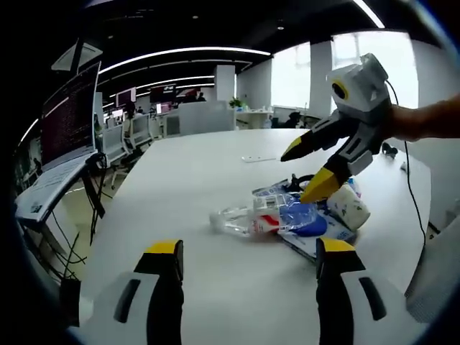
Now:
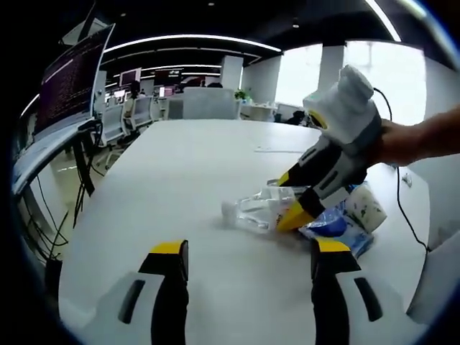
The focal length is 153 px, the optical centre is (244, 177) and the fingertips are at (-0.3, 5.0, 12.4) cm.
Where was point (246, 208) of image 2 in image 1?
[232, 216]
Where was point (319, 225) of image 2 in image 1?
[298, 227]
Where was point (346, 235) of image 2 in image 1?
[327, 234]
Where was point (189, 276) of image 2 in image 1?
[184, 276]
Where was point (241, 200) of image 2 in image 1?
[227, 210]
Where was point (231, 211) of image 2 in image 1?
[218, 221]
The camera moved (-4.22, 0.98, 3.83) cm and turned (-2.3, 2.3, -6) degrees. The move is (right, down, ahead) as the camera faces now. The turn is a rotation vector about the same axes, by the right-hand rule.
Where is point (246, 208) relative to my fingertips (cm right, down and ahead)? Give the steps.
In image 1: (232, 216)
Lens distortion: small
With the camera's turn undone = (232, 216) rotated by (2.3, -2.3, 6) degrees = (222, 208)
Parallax in x = 222 - 246 = -24 px
Pixels from centre = 222 - 244 = -22 px
Depth = (focal length * move right - pixels from centre * move ahead) / parallax = (153 * (-4.22) - (-22) * 3.83) / (-24) = (-645.66 - (-84.26)) / (-24) = -561.4 / (-24) = 23.4 cm
Right of the camera = (x - centre x) * depth / focal length = (246 - 244) * 23.4 / 153 = 0.3 cm
Down from the camera = (y - centre y) * depth / focal length = (208 - 177) * 23.4 / 153 = 4.7 cm
Offset = (right, down, depth) - fingertips = (0.3, 4.7, 23.4) - (-0.3, 5.0, 12.4) = (0.6, -0.3, 11.0) cm
Between the fingers? no
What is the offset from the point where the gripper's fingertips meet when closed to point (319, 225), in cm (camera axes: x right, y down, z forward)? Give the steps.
In image 1: (298, 227)
Lens distortion: too large to triangulate
Depth ≈ 20.7 cm
Right of the camera ≈ 11.5 cm
Down from the camera ≈ 7.4 cm
Offset = (right, down, depth) - fingertips = (11.5, 7.4, 20.7) - (-0.3, 5.0, 12.4) = (11.8, 2.4, 8.3) cm
Between the fingers? no
